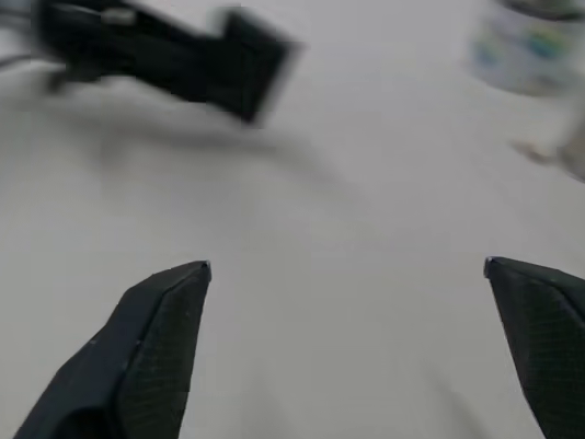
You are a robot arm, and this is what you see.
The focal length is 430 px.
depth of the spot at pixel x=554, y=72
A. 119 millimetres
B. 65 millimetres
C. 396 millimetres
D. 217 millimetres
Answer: C
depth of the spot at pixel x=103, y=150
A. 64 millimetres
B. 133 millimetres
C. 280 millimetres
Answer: C
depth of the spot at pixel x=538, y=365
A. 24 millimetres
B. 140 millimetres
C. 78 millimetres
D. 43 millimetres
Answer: C
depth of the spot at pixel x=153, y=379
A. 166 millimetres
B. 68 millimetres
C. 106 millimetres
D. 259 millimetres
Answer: B
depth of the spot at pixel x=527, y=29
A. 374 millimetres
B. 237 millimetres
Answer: A
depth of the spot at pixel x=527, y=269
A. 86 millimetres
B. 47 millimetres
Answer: A
